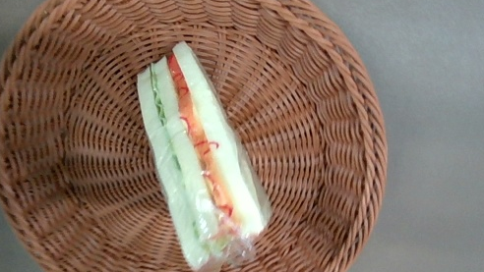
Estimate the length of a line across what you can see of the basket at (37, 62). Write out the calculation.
True size ~ 28.3 cm
Edges: (21, 31), (353, 259)
Apparent size = sqrt((353 - 21)**2 + (259 - 31)**2) = 403 px
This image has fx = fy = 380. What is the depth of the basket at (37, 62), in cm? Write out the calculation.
Distance = focal length * true size / apparent size = 380 * 28.3 / 403 = 26.7 cm
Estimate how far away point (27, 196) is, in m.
0.299
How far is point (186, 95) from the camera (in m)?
0.247
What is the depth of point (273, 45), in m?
0.284
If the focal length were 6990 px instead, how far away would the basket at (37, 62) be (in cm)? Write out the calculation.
Distance = focal length * true size / apparent size = 6990 * 28.3 / 403 = 490.9 cm
